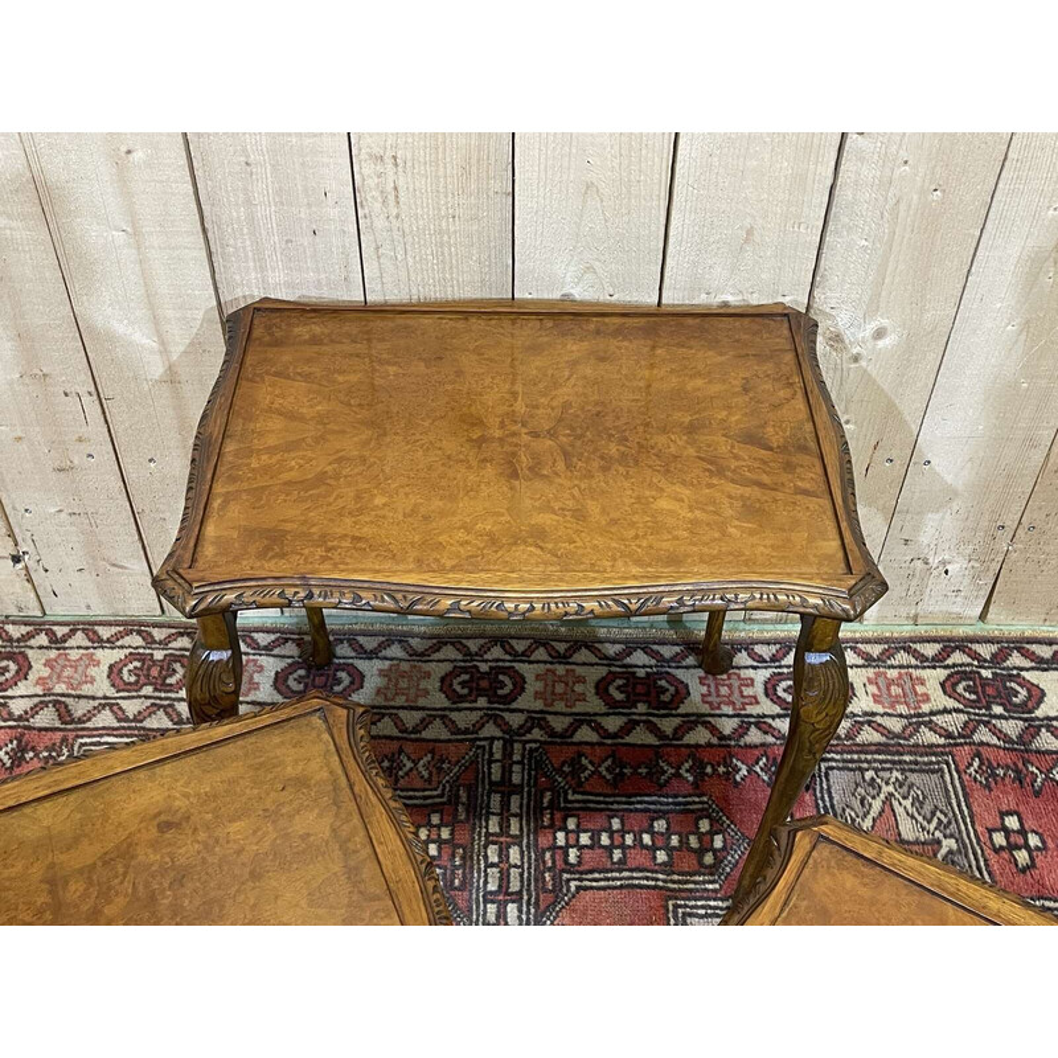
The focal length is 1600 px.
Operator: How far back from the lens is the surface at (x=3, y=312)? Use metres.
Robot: 1.4 meters
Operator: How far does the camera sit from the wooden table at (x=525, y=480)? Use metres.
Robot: 1.2 meters
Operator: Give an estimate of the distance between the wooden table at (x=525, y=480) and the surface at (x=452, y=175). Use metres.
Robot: 0.3 meters
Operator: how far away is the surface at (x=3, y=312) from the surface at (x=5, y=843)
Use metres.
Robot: 0.5 meters
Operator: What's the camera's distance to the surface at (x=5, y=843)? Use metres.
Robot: 1.1 meters
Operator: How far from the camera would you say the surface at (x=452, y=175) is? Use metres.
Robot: 1.3 meters
